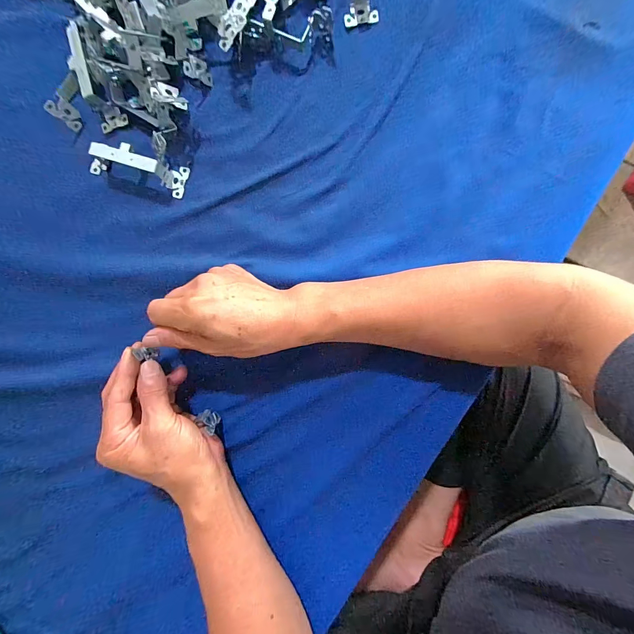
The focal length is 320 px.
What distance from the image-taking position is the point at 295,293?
287 mm

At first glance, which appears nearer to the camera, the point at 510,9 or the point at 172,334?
the point at 172,334

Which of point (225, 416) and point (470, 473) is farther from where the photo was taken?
point (470, 473)

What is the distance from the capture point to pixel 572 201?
0.296 m

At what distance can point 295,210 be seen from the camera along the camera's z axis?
32.8 cm

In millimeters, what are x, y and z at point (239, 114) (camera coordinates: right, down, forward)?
(-79, -207, 326)

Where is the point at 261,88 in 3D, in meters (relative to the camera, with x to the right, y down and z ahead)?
(-0.056, -0.231, 0.322)

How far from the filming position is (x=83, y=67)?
1.005 feet

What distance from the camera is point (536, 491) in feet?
1.295

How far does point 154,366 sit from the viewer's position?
290 millimetres

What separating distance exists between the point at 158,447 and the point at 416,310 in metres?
0.240

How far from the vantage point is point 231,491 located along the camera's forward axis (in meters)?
0.308

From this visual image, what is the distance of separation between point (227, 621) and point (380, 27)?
0.564 metres

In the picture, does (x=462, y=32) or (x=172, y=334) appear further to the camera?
(x=462, y=32)

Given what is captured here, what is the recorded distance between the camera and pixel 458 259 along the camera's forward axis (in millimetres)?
310

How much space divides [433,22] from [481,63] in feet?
0.199

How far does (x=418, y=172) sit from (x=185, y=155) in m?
0.237

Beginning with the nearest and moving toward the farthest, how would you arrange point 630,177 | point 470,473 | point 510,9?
point 510,9, point 470,473, point 630,177

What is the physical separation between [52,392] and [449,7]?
684mm

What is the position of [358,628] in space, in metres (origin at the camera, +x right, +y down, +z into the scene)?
(0.057, 0.428, 0.438)

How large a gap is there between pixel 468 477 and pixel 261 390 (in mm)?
319

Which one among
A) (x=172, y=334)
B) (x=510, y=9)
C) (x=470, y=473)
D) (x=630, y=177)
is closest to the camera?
(x=172, y=334)

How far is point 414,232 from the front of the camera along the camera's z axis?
0.312 m
